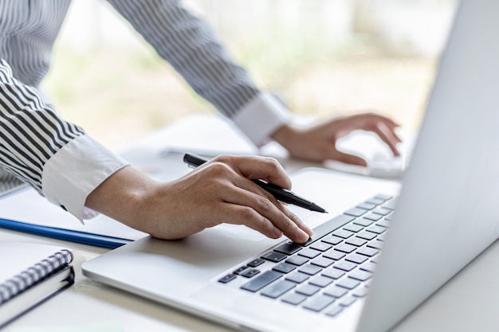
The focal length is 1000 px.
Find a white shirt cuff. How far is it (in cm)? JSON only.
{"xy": [78, 173], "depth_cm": 88.1}
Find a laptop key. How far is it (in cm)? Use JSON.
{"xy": [328, 228], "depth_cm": 87.8}
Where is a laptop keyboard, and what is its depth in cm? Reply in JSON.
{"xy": [323, 261], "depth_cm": 79.7}
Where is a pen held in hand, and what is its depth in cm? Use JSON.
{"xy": [266, 187], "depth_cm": 87.6}
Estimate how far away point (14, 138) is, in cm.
88.8
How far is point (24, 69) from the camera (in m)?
1.128
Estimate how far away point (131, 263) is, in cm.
80.3
